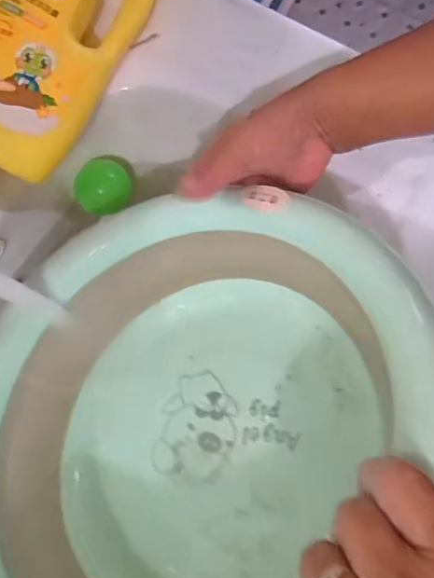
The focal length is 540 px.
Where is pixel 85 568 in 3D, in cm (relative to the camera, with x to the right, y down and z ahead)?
(-8.3, 17.2, 37.4)

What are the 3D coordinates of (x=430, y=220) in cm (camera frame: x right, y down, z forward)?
(17.3, -5.7, 42.7)

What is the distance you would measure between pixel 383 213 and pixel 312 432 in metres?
0.185

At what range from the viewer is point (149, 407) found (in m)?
0.422

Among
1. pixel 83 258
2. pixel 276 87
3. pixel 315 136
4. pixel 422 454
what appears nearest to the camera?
pixel 422 454

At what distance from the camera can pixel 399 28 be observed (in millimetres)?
1328

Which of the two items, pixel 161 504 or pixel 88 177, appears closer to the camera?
pixel 161 504

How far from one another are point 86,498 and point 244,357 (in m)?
0.144

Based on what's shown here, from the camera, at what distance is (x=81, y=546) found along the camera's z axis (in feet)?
1.257

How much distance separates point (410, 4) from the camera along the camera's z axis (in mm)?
1333

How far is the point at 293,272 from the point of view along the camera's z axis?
1.264ft

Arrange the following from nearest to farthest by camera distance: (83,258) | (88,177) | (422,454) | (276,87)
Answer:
1. (422,454)
2. (83,258)
3. (276,87)
4. (88,177)

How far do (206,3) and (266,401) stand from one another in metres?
0.331

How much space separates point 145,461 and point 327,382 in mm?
139

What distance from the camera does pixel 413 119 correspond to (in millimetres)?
346

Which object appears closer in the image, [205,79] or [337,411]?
[337,411]

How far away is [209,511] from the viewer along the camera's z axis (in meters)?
0.373

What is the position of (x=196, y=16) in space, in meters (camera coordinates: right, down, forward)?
(-0.019, -0.241, 0.443)

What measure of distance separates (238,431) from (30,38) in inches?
12.87

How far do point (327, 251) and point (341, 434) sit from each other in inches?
4.85

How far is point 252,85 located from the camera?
1.553 feet

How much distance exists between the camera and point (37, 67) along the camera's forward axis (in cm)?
39.4

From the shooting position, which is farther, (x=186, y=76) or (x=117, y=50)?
(x=186, y=76)
